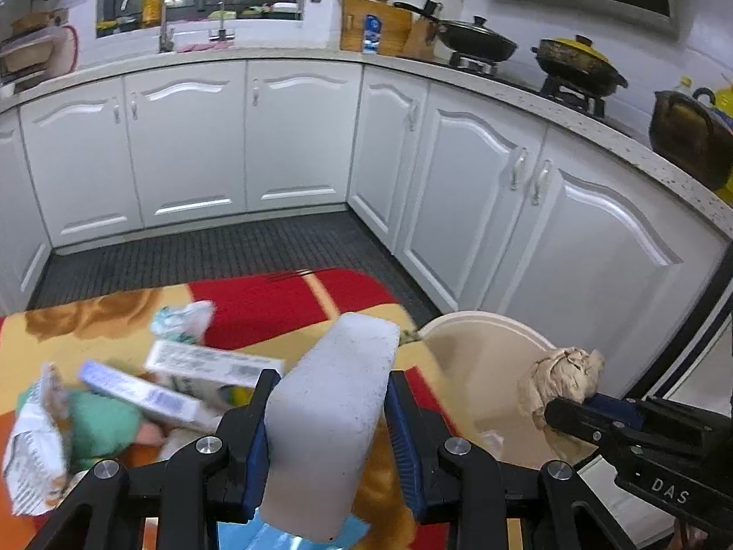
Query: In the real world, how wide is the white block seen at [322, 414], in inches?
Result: 1.2 inches.
